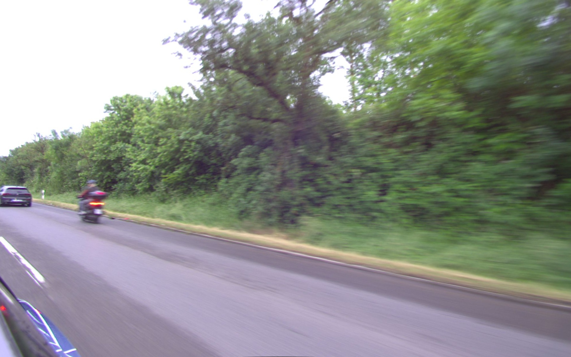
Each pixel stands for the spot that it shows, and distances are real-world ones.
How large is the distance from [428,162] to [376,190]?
1.73m

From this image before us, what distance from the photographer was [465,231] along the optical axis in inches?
304

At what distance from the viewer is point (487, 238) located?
6953mm

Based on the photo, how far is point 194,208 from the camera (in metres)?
14.6

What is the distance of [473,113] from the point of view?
9012mm

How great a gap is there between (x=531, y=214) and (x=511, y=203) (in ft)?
1.70

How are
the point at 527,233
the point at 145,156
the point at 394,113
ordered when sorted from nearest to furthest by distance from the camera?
the point at 527,233 < the point at 394,113 < the point at 145,156

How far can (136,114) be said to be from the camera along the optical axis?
23.4 meters

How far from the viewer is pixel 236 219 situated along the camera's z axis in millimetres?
12852

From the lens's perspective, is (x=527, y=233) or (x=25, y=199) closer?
(x=527, y=233)

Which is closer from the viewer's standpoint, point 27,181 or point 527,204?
point 527,204

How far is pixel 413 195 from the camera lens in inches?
353

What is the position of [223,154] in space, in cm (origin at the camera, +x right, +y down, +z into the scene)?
(-360, -141, 1853)

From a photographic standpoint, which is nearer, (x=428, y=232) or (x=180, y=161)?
(x=428, y=232)

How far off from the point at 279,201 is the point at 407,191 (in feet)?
16.7

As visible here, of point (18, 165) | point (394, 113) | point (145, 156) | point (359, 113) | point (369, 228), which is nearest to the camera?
point (369, 228)

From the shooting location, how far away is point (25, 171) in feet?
171

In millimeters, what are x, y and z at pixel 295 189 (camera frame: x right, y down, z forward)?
(509, 409, 10666)

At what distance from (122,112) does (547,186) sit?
2663 cm

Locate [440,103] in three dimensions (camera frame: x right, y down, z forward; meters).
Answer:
(4.76, -2.14, 8.88)

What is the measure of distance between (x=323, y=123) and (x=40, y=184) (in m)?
47.2

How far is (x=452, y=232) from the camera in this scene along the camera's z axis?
803cm

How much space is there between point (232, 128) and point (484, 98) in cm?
1040
